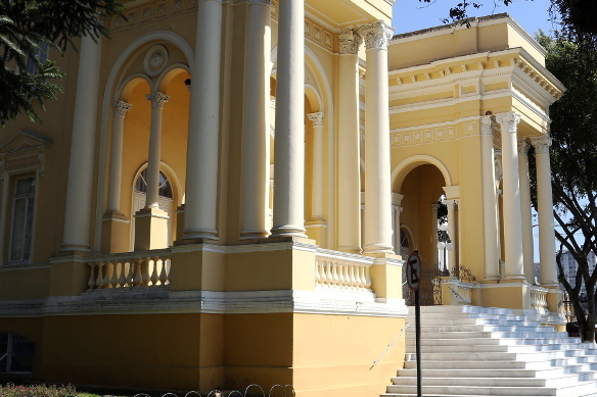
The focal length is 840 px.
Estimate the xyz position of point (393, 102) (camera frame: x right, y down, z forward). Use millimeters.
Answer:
(3146, -3199, 27634)

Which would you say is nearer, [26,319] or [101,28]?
[101,28]

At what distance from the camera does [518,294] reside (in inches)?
971

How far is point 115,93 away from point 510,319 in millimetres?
11521

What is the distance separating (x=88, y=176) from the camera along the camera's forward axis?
18792 millimetres

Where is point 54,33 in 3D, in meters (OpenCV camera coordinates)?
(-2.31, -1.59, 8.22)

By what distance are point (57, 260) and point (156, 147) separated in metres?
3.15

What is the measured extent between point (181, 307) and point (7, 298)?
6.40 m

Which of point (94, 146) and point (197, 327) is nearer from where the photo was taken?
point (197, 327)

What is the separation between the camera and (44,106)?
1888 cm

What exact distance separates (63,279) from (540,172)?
16004mm

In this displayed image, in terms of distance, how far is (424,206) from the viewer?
29.9 metres

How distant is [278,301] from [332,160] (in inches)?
223

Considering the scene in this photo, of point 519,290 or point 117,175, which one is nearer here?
point 117,175

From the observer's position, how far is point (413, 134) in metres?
27.4

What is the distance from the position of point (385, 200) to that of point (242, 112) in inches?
144

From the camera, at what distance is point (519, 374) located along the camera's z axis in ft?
55.3

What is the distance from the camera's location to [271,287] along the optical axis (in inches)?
609

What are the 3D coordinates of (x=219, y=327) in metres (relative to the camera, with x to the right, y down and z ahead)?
(-1.42, 2.34, 15.76)

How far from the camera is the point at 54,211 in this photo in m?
19.9

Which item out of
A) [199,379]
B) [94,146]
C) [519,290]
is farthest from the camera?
[519,290]

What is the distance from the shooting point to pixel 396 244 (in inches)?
1101

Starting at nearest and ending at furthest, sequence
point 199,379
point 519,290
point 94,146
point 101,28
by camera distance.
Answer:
point 101,28 < point 199,379 < point 94,146 < point 519,290
